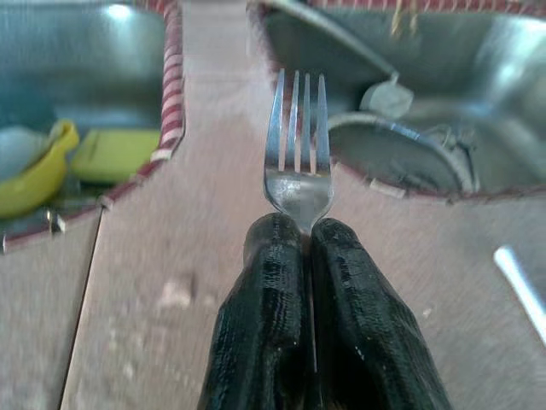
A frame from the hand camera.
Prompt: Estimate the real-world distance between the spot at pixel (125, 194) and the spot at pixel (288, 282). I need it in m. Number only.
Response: 0.13

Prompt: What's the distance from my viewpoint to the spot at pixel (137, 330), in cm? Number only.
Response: 12

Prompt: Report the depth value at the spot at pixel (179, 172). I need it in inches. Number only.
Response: 7

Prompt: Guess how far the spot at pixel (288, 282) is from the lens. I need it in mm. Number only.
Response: 68

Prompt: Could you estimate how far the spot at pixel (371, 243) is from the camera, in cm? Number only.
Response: 15

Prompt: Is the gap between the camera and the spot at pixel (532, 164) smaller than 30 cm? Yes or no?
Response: no

